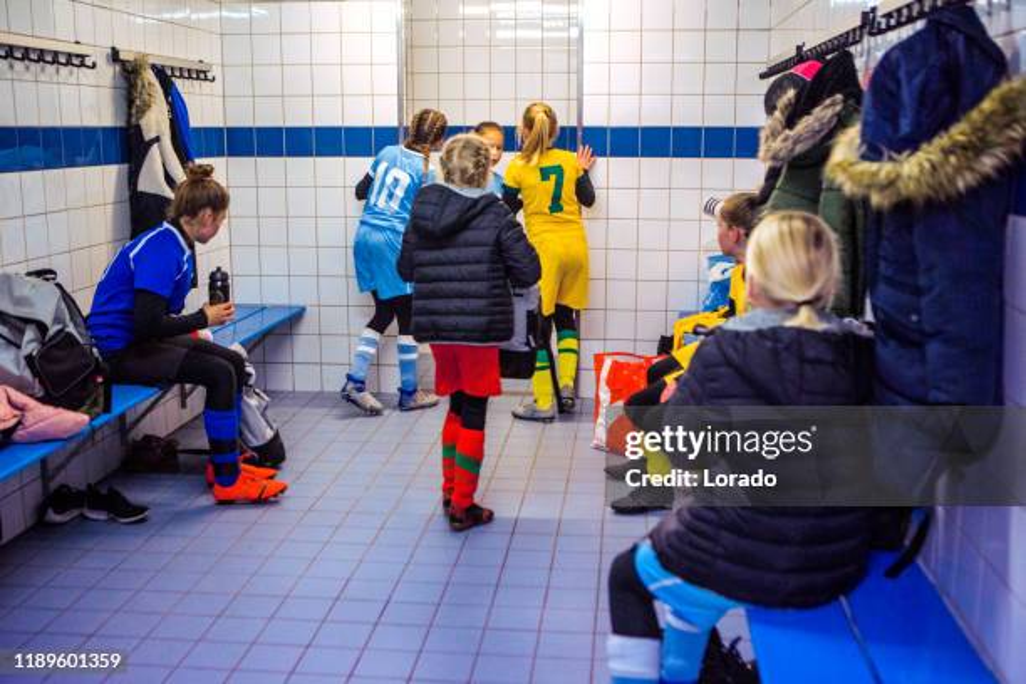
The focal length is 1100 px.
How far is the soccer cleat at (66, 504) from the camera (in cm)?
456.6
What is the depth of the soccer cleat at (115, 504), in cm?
461.7
